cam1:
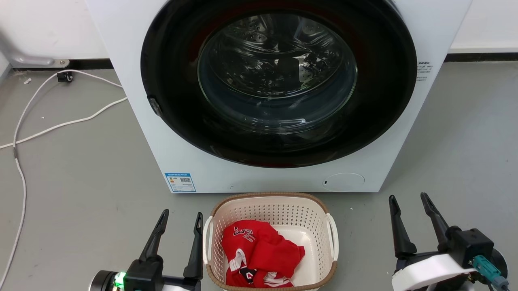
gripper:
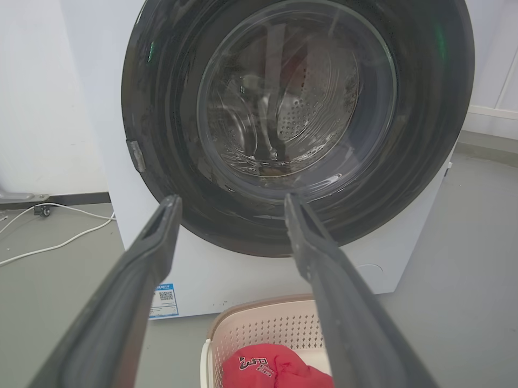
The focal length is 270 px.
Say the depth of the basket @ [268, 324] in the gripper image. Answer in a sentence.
The camera is separated from the basket @ [268, 324] in the gripper image by 0.549 m.
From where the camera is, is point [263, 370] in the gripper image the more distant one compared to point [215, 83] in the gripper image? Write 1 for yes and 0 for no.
1
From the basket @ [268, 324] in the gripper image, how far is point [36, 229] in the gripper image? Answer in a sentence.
Taking depth into account, the basket @ [268, 324] in the gripper image and point [36, 229] in the gripper image are 0.973 m apart.
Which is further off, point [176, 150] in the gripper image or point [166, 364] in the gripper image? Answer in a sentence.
For point [176, 150] in the gripper image versus point [166, 364] in the gripper image, the deeper object is point [166, 364] in the gripper image.
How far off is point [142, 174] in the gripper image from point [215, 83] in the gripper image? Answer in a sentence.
As the crow flies, point [215, 83] in the gripper image to point [142, 174] in the gripper image is 0.175 m.
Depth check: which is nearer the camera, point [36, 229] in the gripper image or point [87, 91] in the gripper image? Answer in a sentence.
Between point [36, 229] in the gripper image and point [87, 91] in the gripper image, the lens is nearest to point [87, 91] in the gripper image.
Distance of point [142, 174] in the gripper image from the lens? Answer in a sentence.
Point [142, 174] in the gripper image has a depth from the camera of 0.383 m.
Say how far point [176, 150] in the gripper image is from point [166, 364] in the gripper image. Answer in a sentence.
Point [176, 150] in the gripper image and point [166, 364] in the gripper image are 0.472 m apart.
